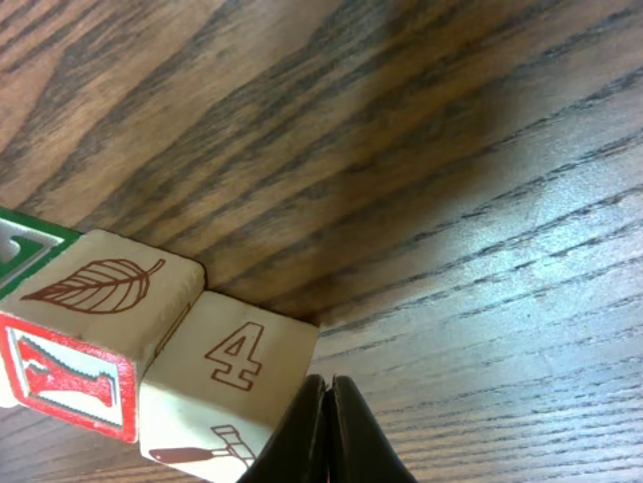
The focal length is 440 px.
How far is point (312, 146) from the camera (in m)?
0.084
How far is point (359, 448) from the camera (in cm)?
6.2
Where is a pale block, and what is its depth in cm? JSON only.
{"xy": [86, 321], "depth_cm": 8.4}
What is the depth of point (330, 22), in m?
0.072
